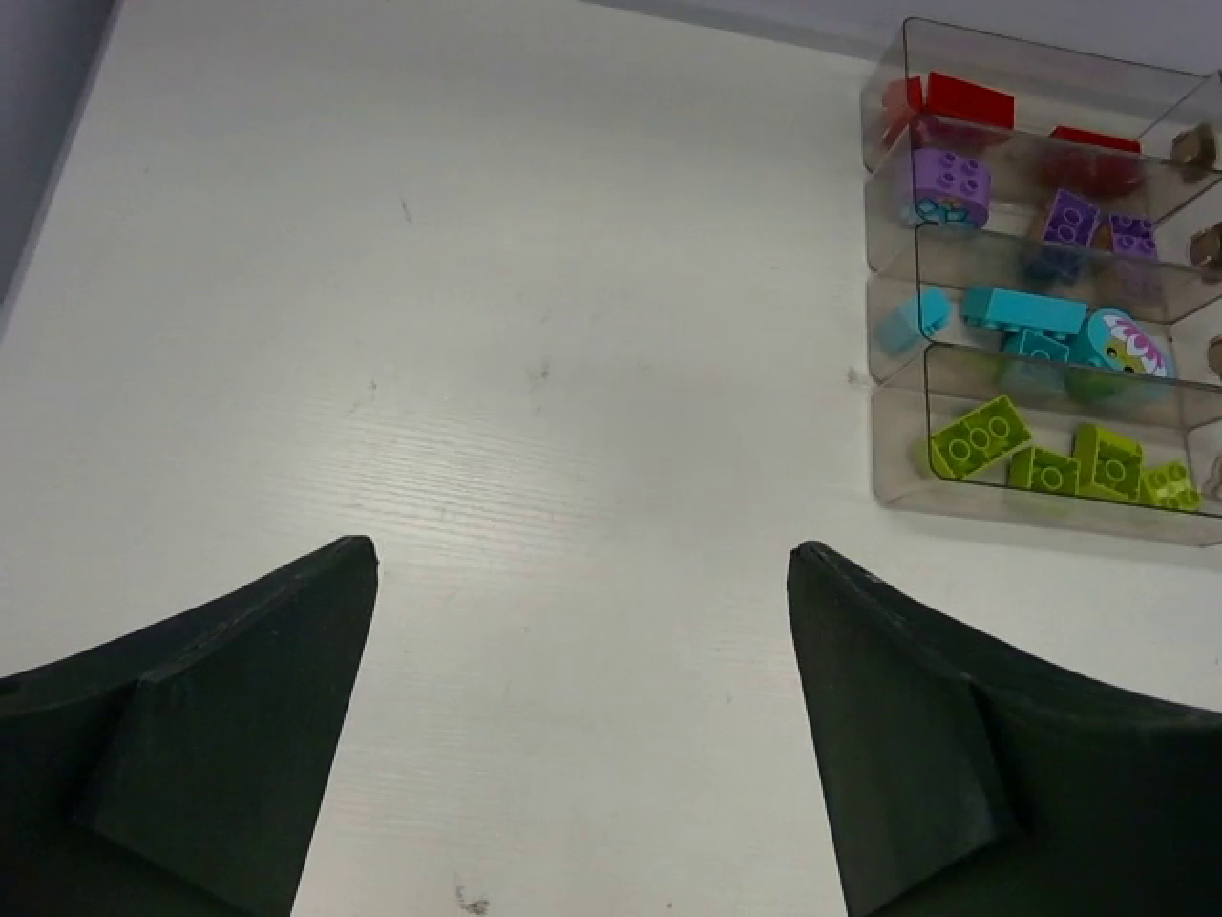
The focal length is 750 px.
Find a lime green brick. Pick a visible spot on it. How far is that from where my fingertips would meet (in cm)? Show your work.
Where the fingertips would meet: pixel (575, 555), depth ~ 14.9 cm
Lime green brick: pixel (1110, 457), depth ~ 45.1 cm
Forward = object depth - fingertip depth = 45.1 - 14.9 = 30.2 cm
Right of the fingertips ~ 31.5 cm
Down from the fingertips ~ -2.5 cm
Distance = sqrt(forward**2 + right**2 + down**2) = sqrt(30.2**2 + 31.5**2 + (-2.5)**2) = 43.7 cm
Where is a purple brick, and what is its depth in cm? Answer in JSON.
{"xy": [951, 186], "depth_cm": 46.2}
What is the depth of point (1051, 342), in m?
0.458
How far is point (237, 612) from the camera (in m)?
0.101
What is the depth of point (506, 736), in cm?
37.1
